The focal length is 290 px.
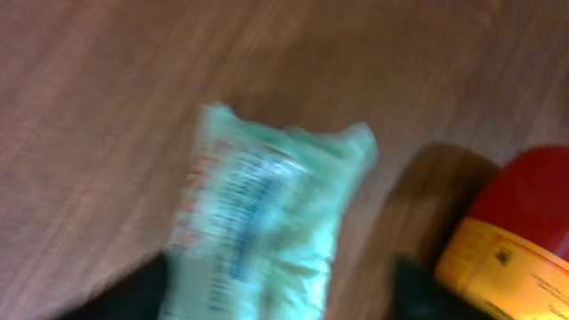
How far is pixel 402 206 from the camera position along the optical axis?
15.7 centimetres

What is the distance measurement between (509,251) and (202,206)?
14.0 centimetres

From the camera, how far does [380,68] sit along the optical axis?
16.4 cm

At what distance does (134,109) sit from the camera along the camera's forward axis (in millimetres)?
146

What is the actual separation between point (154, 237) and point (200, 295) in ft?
0.118

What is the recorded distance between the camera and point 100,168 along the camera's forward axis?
0.465 ft

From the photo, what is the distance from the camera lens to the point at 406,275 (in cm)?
7.8

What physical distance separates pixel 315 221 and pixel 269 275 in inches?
1.33

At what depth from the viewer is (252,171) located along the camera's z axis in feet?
0.465

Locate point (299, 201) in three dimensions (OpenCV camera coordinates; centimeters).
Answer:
(0.9, 2.1, 14.3)

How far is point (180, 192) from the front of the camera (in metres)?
0.145

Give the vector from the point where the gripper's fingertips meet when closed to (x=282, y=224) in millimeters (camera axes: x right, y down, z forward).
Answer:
(0, -3, 47)

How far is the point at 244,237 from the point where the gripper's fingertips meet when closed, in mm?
47

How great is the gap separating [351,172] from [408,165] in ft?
0.111

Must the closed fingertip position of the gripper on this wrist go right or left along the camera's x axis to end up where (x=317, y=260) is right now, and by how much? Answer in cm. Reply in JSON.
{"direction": "right", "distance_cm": 1.8}

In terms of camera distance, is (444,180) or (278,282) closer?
(278,282)

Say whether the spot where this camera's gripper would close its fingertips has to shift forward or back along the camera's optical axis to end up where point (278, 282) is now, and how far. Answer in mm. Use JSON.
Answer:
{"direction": "forward", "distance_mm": 44}

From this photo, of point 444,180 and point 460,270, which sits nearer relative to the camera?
point 460,270

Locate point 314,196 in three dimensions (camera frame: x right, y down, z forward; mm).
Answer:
(16, 19, 146)

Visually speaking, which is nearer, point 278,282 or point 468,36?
point 278,282

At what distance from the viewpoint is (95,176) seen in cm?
14.1

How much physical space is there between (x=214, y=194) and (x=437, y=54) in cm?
15.0

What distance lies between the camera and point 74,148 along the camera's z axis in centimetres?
14.1

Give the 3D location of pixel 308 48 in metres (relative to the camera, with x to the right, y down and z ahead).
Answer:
(0.015, -0.062, 0.160)

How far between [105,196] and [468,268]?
0.177 meters
